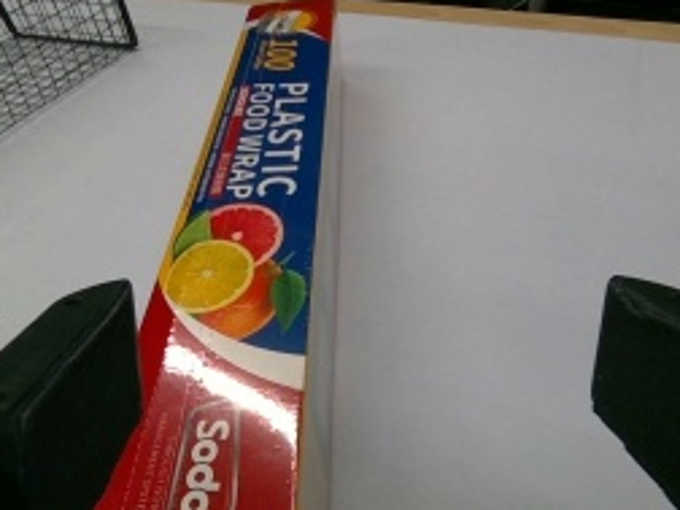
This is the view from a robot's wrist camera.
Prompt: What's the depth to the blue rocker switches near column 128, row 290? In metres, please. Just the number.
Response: not in the image

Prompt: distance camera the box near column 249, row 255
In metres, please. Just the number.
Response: 0.187

